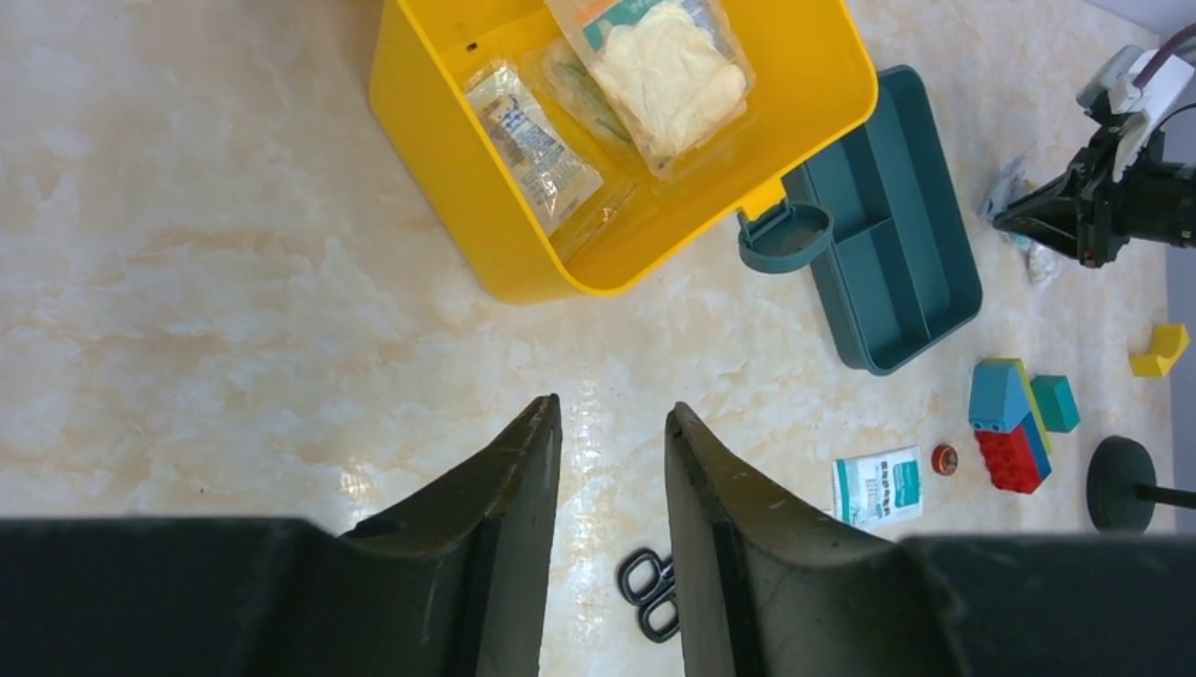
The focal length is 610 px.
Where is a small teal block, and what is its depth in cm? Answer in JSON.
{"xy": [1052, 388], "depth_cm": 57.0}
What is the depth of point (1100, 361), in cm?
64.9
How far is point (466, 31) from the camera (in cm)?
34.0
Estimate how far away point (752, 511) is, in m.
0.082
